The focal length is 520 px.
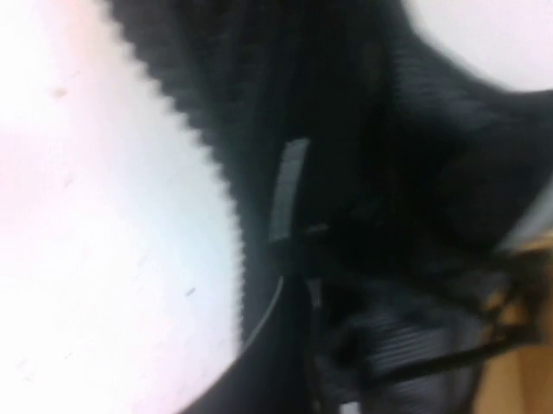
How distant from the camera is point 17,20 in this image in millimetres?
463

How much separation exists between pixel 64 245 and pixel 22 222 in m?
0.036

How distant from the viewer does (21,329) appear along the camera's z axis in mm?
380

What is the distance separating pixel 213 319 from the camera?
16.56 inches

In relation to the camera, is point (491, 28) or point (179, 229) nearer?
point (179, 229)

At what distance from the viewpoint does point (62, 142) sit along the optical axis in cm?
43.6

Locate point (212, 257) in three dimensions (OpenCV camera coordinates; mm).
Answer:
(-48, 38, 439)

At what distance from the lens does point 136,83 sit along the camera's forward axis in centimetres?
47.7

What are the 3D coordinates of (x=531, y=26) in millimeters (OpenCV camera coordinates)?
(327, -233, 652)

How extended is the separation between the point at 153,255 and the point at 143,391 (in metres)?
0.104

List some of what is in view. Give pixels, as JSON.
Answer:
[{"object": "shoe", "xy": [346, 172]}]

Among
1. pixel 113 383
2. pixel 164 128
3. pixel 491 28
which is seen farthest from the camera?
pixel 491 28

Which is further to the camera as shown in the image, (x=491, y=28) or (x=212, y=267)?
(x=491, y=28)

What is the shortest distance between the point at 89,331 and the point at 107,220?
3.51 inches

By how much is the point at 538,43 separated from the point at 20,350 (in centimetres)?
65.3

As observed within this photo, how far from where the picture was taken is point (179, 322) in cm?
41.3

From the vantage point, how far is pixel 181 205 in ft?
1.467

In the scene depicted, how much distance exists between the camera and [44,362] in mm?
377
